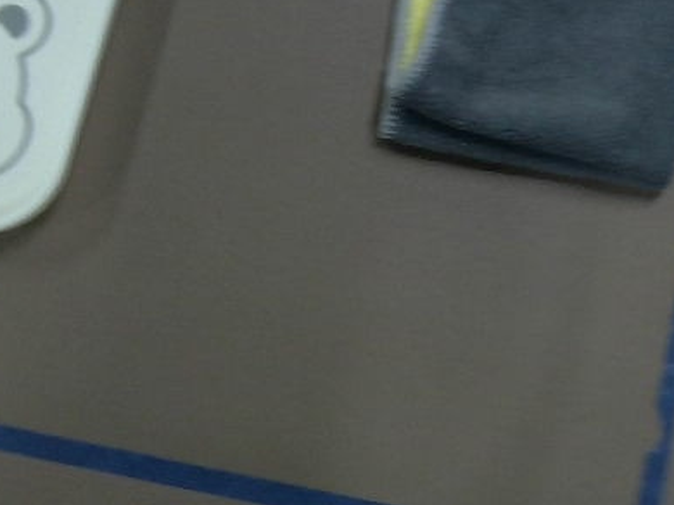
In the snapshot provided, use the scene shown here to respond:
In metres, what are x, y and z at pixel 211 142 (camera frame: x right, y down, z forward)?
(-0.050, -0.045, 0.332)

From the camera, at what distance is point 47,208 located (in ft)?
1.091

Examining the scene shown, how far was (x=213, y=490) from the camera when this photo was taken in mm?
314

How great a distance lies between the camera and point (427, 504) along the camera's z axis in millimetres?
308

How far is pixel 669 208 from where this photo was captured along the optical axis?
31.8 centimetres

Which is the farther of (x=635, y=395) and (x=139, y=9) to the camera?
(x=139, y=9)

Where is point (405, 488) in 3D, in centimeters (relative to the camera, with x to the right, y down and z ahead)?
(2.7, 9.2, 31.0)

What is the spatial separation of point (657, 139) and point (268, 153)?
0.158 metres

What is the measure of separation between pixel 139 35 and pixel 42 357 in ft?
0.444

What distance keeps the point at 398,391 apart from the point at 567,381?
68mm

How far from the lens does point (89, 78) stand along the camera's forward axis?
337mm

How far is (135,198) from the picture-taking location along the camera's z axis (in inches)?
13.02

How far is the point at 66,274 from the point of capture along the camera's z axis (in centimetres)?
32.9

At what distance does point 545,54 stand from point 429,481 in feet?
0.578

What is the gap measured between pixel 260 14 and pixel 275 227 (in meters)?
0.090

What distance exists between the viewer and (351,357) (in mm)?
317

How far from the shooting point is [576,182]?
0.321 meters

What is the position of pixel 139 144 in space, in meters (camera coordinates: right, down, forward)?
(-0.079, -0.044, 0.333)

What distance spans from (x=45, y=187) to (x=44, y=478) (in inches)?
4.43

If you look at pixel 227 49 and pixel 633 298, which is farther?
pixel 227 49
